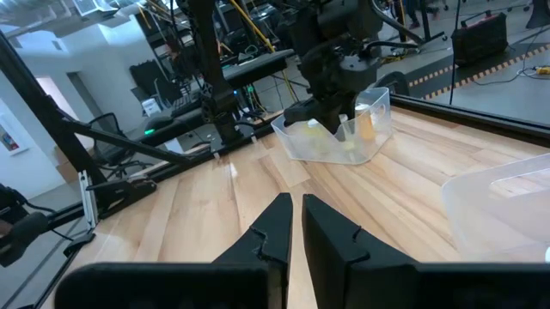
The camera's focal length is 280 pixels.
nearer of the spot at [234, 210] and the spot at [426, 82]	spot at [234, 210]
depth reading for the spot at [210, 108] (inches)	27.3
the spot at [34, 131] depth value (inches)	161.2
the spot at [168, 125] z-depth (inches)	43.8
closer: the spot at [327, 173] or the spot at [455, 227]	spot at [455, 227]
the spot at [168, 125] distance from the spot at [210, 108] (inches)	19.5
